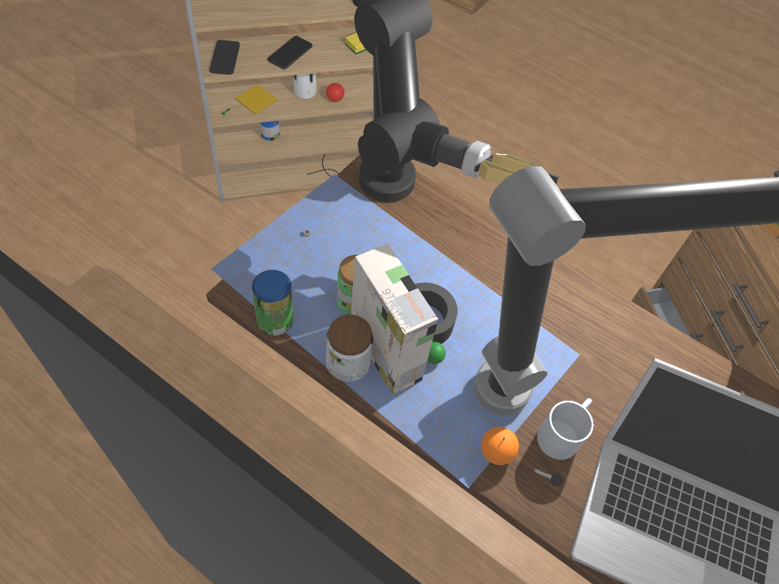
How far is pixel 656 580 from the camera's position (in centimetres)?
111.6

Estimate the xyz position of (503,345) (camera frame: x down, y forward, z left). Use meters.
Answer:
(0.080, 1.093, -0.172)

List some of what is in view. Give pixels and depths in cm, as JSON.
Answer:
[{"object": "ball", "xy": [436, 354], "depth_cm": 127.2}, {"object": "jar", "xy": [349, 348], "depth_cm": 118.2}]

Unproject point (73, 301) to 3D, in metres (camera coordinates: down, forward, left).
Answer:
(0.030, 2.359, 1.031)

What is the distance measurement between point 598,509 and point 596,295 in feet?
1.40

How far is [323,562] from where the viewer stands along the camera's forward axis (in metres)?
0.75

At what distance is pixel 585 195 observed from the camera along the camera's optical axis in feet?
2.67

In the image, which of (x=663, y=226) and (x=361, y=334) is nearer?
(x=663, y=226)

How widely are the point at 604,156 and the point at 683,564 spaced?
206.7cm

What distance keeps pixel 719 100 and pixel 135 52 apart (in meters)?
2.51

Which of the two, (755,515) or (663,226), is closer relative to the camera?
(663,226)

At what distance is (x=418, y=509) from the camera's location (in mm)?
2080

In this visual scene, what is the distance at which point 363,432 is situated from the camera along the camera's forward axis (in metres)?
2.19

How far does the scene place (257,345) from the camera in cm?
232.5

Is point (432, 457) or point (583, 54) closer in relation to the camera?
point (432, 457)

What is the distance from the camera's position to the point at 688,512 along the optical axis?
1179mm

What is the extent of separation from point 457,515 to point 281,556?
1269 millimetres

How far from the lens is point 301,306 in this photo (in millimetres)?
1346
